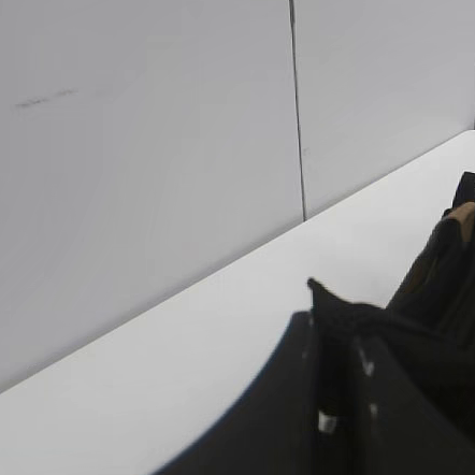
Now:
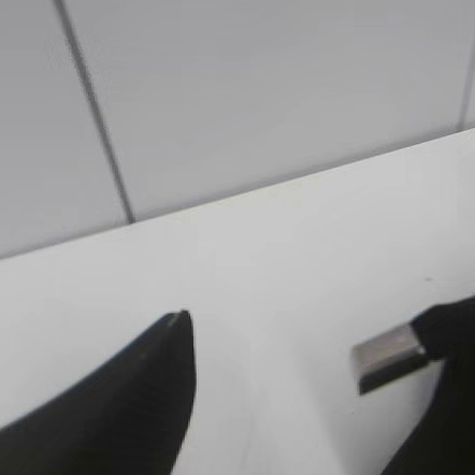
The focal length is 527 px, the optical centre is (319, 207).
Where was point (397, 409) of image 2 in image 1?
out of view
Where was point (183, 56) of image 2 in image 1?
[23, 211]
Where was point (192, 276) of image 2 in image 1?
[68, 439]
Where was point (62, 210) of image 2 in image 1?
out of view
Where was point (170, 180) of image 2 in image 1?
[30, 338]
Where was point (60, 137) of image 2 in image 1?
out of view
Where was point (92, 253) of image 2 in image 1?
out of view
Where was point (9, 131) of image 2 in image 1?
out of view
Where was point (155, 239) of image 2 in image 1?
[22, 407]
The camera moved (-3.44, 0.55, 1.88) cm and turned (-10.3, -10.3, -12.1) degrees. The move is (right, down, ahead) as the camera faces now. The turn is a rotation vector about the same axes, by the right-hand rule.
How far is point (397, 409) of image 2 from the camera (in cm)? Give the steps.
In image 1: out of view, so can't triangulate
Estimated depth ~ 36.2 cm
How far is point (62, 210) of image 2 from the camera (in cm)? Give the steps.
In image 1: out of view, so can't triangulate
Estimated depth ~ 46.4 cm
